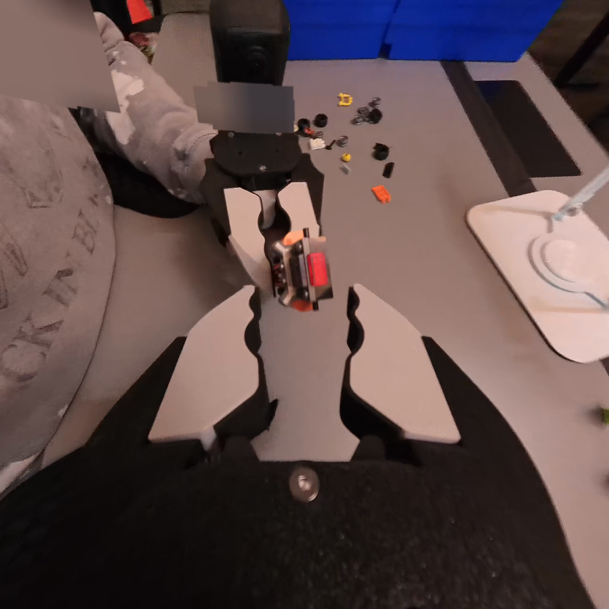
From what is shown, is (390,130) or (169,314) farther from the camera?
(390,130)

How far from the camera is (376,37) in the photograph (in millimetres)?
472

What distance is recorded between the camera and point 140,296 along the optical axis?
0.960ft

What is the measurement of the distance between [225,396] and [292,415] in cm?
19.7

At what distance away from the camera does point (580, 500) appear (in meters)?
0.23

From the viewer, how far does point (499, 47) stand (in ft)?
1.62

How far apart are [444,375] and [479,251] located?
0.33m

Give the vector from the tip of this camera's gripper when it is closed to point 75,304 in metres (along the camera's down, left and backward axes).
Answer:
(0.008, 0.218, -0.099)

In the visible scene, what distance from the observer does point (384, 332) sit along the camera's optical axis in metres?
0.09

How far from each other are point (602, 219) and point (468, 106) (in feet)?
0.94

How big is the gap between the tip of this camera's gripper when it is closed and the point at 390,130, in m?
0.42

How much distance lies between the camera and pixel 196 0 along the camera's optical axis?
0.57 meters

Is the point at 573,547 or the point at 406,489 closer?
the point at 406,489

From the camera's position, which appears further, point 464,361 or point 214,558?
point 464,361

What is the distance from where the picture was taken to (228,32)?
139 mm

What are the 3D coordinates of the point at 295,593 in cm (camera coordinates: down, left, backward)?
(4.3, 0.1, -3.8)

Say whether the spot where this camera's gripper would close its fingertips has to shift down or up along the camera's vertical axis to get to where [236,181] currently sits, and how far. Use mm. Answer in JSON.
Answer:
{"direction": "up", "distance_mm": 92}

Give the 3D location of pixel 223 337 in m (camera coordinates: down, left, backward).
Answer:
(0.012, 0.029, -0.092)

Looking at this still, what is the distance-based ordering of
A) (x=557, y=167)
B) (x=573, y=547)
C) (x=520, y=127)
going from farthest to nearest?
1. (x=520, y=127)
2. (x=557, y=167)
3. (x=573, y=547)

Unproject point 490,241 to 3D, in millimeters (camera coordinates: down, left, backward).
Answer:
(-83, -246, -338)

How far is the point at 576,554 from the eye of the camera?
0.702 ft

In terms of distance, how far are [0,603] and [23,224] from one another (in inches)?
10.50

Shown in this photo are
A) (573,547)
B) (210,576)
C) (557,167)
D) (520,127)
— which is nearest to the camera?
(210,576)

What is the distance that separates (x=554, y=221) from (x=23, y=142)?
58.6 cm

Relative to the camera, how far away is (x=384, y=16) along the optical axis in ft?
1.45

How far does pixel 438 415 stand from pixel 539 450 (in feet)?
0.93

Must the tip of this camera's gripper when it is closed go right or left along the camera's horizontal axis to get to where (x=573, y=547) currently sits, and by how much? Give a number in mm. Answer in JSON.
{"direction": "right", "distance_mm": 228}
